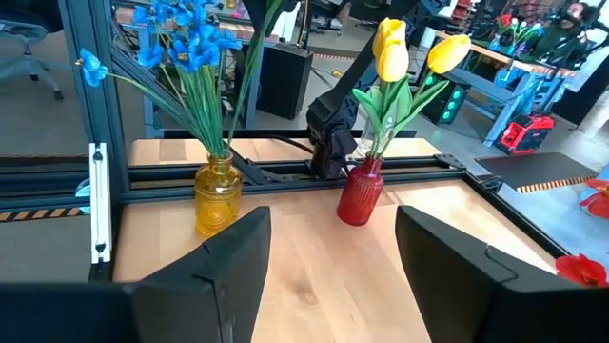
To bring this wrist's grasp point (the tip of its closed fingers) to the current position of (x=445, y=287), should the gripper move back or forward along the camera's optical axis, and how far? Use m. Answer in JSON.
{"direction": "back", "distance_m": 0.032}

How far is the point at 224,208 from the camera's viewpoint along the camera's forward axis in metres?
0.410

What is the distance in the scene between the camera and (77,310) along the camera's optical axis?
3.6cm

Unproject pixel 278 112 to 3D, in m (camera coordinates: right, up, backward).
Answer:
(-0.215, 0.496, -2.719)

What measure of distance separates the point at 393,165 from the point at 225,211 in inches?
17.30

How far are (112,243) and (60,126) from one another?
6.955 ft

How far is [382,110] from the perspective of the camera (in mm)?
397

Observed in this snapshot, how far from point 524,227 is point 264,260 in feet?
2.305

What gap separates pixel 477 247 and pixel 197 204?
38.8cm

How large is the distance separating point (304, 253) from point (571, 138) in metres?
4.849

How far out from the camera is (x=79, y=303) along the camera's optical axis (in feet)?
0.116

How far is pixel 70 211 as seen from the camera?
1.442 ft

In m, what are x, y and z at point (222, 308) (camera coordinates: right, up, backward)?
(-0.016, -0.027, -0.061)

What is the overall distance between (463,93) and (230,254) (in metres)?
3.784

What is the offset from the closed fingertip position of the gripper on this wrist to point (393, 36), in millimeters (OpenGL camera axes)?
(83, 155, -210)

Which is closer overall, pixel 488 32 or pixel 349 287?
pixel 349 287

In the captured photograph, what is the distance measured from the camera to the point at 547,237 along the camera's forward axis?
0.588 m

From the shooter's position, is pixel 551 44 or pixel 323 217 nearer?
pixel 323 217

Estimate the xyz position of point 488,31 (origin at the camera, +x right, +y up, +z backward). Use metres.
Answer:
(2.031, 1.503, -3.364)

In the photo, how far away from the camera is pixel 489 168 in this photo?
276.2 cm

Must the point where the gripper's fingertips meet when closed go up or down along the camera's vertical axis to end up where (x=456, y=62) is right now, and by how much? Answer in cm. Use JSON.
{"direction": "up", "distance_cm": 13.7}

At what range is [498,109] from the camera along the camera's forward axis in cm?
324.4

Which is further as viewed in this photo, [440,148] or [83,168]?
[440,148]

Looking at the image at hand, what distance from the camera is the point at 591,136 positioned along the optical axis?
4062 millimetres

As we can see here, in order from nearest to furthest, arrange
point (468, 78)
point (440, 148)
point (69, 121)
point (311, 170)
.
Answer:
point (311, 170) < point (69, 121) < point (440, 148) < point (468, 78)

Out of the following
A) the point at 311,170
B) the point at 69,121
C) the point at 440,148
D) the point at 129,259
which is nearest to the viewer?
the point at 129,259

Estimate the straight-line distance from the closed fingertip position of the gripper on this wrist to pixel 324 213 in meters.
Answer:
0.443
